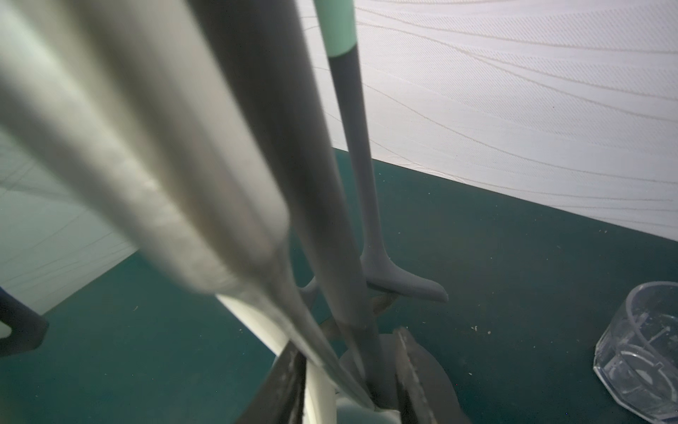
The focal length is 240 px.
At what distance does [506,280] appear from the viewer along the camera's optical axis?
32.0cm

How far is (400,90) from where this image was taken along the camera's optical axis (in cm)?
46.6

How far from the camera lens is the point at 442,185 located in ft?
1.591

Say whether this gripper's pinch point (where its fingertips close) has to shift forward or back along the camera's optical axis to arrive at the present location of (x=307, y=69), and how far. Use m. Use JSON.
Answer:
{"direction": "back", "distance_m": 0.045}

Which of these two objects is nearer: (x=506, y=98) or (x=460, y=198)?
(x=506, y=98)

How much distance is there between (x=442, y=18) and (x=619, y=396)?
0.459m

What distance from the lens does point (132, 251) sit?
51.9cm

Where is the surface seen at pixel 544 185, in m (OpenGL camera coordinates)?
(0.328, 0.033, -0.397)

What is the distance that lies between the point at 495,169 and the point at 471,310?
10.09 inches

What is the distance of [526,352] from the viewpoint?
0.258 metres

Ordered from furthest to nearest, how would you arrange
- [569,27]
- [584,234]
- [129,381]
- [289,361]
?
[584,234]
[129,381]
[569,27]
[289,361]

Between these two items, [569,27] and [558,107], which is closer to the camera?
[569,27]

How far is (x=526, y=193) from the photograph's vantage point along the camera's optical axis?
1.383 feet

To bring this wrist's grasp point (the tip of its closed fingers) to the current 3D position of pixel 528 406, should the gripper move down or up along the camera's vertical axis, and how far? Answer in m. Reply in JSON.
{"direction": "down", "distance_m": 0.127}

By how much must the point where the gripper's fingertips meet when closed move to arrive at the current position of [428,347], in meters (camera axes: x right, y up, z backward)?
(0.095, -0.104, -0.184)

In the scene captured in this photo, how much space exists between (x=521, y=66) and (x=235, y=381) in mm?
539

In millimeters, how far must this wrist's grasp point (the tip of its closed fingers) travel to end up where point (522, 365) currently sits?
263

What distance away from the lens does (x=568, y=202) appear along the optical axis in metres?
0.384

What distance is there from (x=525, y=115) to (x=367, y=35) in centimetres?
30.0

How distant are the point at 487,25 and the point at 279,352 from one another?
0.430 meters

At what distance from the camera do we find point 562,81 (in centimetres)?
31.3

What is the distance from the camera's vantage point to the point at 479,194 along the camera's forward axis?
0.445 metres

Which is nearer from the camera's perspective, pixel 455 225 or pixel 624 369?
pixel 624 369

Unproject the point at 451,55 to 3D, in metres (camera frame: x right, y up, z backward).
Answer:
(0.164, 0.223, -0.377)

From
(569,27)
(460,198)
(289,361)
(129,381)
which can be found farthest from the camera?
(460,198)

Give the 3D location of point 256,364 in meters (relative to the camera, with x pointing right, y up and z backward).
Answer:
(-0.115, -0.187, -0.301)

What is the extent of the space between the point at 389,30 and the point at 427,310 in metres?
0.427
